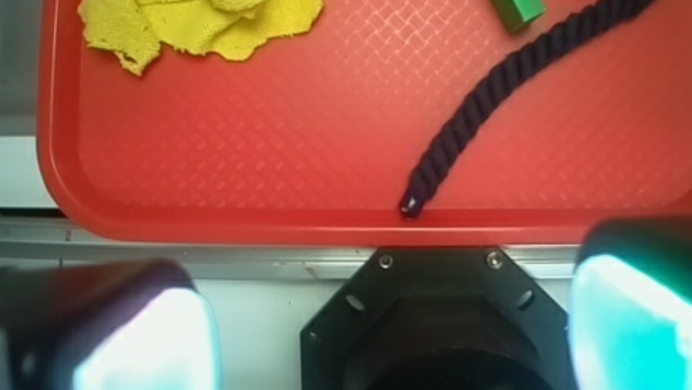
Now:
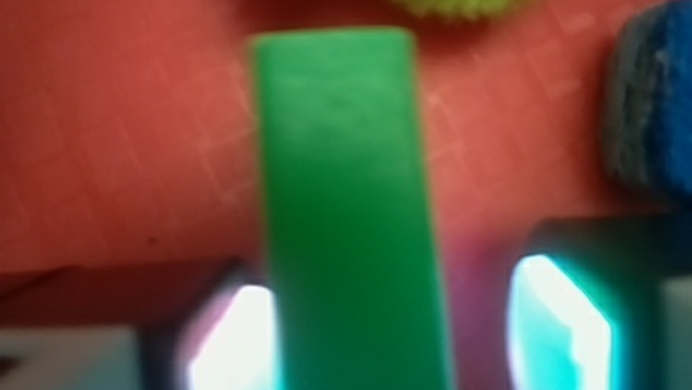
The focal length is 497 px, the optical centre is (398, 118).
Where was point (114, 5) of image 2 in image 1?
out of view
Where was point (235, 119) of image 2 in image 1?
out of view
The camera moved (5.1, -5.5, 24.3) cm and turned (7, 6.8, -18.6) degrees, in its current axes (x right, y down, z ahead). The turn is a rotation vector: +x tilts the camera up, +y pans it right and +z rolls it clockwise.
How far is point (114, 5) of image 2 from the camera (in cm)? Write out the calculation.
Same point in image 1: out of view, so can't triangulate
Estimated depth ≈ 6.8 cm
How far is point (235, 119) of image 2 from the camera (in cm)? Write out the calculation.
Same point in image 1: out of view, so can't triangulate
Estimated depth ≈ 6.9 cm
